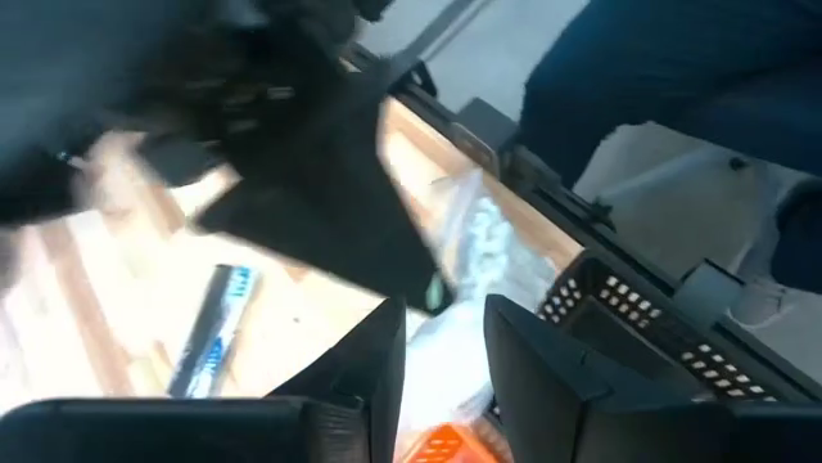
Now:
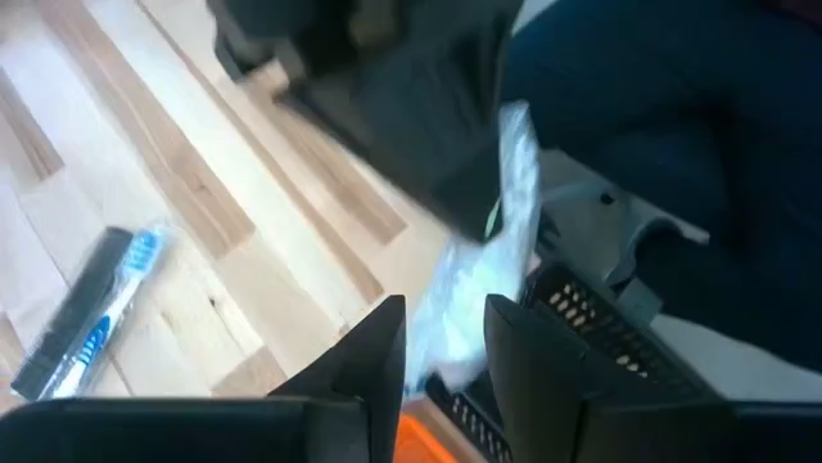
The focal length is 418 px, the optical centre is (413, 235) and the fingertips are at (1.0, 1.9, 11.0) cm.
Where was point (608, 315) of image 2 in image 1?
[656, 309]
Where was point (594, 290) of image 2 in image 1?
[636, 281]
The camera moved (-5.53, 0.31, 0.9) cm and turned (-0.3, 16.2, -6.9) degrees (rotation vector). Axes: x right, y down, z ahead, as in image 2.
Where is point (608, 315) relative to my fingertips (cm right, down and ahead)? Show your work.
Same point in image 1: (656, 309)
Lens distortion: small
Without the rotation = (656, 309) rotated by (0.3, -16.2, 6.9) degrees = (508, 318)
Parallax in x = 508 − 608 = -100 px
Pixels from centre = 508 − 413 = 95 px
Depth = (focal length × move right − pixels from centre × move ahead) ÷ parallax = (418 × (-5.53) − 95 × 0.9) ÷ (-100) = (-2311.54 − 85.5) ÷ (-100) = -2397.04 ÷ (-100) = 24.0 cm
Right of the camera = (x − centre x) × depth ÷ focal length = (608 − 413) × 24.0 ÷ 418 = 11.2 cm
Down from the camera = (y − centre y) × depth ÷ focal length = (315 − 235) × 24.0 ÷ 418 = 4.6 cm
Offset = (right, down, depth) − fingertips = (11.2, 4.6, 24.0) − (1.0, 1.9, 11.0) = (10.2, 2.7, 13.0) cm
If I closed now, would that point be between the fingertips? no
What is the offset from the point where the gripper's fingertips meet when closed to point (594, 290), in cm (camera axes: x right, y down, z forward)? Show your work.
Same point in image 1: (636, 281)
Lens distortion: small
Without the rotation = (636, 281) rotated by (0.3, -16.2, 6.9) degrees = (495, 292)
Parallax in x = 495 − 594 = -99 px
Pixels from centre = 495 − 413 = 82 px
Depth = (focal length × move right − pixels from centre × move ahead) ÷ parallax = (418 × (-5.53) − 82 × 0.9) ÷ (-99) = (-2311.54 − 73.8) ÷ (-99) = -2385.34 ÷ (-99) = 24.1 cm
Right of the camera = (x − centre x) × depth ÷ focal length = (594 − 413) × 24.1 ÷ 418 = 10.4 cm
Down from the camera = (y − centre y) × depth ÷ focal length = (290 − 235) × 24.1 ÷ 418 = 3.2 cm
Offset = (right, down, depth) − fingertips = (10.4, 3.2, 24.1) − (1.0, 1.9, 11.0) = (9.4, 1.3, 13.1) cm
If I closed now, would that point be between the fingertips? no
